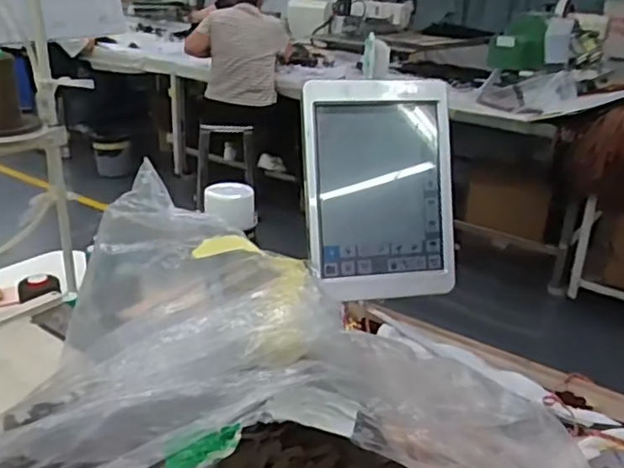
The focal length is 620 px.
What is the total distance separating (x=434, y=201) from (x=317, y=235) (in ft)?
0.415

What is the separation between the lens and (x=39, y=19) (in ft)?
3.155

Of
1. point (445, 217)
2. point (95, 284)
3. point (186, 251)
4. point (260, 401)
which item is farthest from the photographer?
point (445, 217)

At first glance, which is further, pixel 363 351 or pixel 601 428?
pixel 601 428

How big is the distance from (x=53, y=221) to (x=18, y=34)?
0.310m

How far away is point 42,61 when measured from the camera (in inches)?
38.72

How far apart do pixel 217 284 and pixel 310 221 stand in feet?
0.510

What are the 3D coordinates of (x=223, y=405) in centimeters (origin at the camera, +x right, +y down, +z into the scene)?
(-5.5, 10.7, 38.6)

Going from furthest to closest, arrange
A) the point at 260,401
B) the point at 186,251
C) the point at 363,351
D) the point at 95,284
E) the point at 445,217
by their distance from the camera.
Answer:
the point at 445,217
the point at 95,284
the point at 186,251
the point at 363,351
the point at 260,401

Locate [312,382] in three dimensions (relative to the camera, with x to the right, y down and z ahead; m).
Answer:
(0.001, 0.097, 0.403)

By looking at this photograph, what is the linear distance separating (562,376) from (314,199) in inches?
15.06

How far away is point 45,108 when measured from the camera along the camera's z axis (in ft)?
3.282

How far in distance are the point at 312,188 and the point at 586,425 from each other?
0.375m

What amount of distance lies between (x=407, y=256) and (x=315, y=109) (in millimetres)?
171

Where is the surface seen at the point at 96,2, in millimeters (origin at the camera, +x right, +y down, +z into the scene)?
(-352, -377, 1012)

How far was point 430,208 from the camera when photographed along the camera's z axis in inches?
24.42

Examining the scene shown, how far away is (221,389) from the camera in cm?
38.8

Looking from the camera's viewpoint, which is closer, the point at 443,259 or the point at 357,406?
the point at 357,406

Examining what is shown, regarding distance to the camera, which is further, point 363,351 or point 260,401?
point 363,351

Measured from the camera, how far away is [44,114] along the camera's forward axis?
1001 mm

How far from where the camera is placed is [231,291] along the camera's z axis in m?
0.463

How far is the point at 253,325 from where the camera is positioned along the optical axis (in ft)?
1.340

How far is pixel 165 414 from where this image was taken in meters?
0.398
